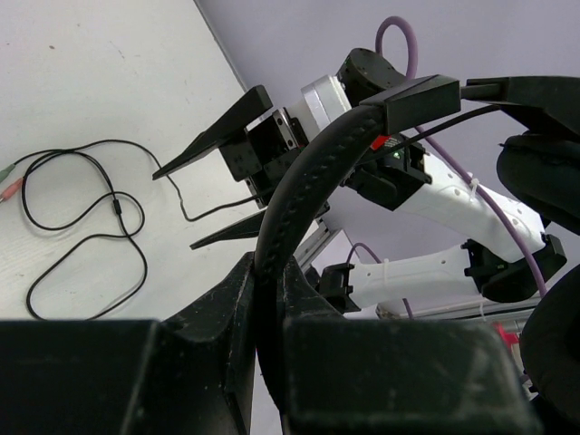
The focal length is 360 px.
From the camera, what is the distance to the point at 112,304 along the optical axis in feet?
1.504

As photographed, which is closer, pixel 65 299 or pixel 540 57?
pixel 65 299

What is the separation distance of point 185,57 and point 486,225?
0.631m

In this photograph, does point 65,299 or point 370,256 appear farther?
point 370,256

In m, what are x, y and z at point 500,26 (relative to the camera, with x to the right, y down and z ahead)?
(0.383, -0.342, 0.620)

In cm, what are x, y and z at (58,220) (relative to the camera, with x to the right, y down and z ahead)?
(-28.3, 0.0, 44.4)

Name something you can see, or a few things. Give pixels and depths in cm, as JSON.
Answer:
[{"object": "thin headband", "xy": [309, 181], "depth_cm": 10.8}, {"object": "table", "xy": [76, 193], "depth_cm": 47.1}, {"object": "earcup", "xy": [544, 172], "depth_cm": 12.1}]

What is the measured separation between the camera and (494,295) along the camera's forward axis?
0.486 meters

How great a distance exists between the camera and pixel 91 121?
520 mm

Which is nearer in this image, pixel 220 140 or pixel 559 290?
pixel 559 290

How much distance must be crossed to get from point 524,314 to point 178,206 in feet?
2.194

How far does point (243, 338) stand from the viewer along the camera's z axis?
3.02 inches

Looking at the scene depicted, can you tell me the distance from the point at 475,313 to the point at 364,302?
12.26 inches

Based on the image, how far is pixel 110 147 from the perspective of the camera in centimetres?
53.0

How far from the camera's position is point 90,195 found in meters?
0.484

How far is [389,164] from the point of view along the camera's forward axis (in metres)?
0.367

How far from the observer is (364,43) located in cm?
73.8

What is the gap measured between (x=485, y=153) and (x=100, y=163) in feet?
2.255
